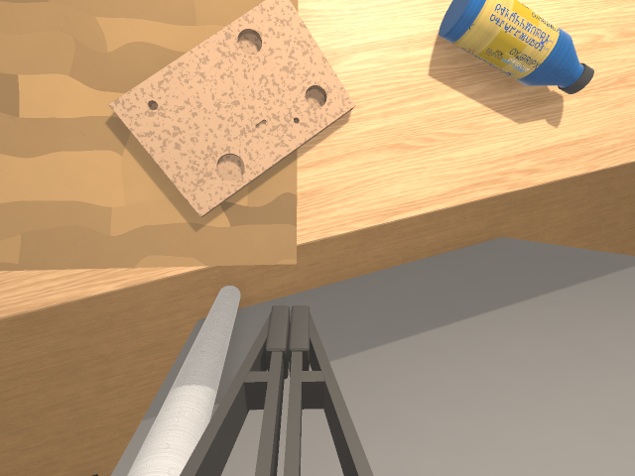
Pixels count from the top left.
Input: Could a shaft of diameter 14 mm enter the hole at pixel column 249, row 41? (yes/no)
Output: yes
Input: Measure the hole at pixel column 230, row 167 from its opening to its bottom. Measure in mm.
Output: 7
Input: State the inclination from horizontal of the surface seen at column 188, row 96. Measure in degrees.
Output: 0
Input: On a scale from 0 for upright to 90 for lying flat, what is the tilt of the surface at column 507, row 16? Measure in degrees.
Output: 78
